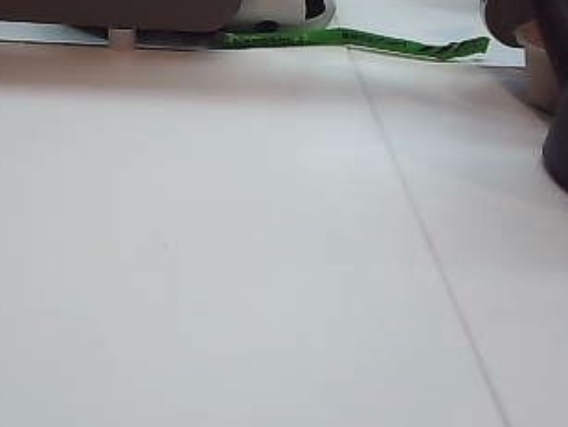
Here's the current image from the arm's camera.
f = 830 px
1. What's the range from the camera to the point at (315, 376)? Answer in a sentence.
Along the camera's viewing axis, the point at (315, 376) is 36.6 centimetres out.
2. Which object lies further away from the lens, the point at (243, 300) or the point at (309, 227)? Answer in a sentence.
Of the point at (243, 300) and the point at (309, 227), the one farther from the camera is the point at (309, 227).
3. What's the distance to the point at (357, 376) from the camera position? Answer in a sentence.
The point at (357, 376) is at a depth of 36.9 centimetres.
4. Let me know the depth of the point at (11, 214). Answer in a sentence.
The camera is separated from the point at (11, 214) by 45.4 centimetres.
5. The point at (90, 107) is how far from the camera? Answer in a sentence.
Seen from the camera, the point at (90, 107) lies at a depth of 59.0 centimetres.
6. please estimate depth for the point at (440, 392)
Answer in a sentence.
The depth of the point at (440, 392) is 36.7 centimetres.
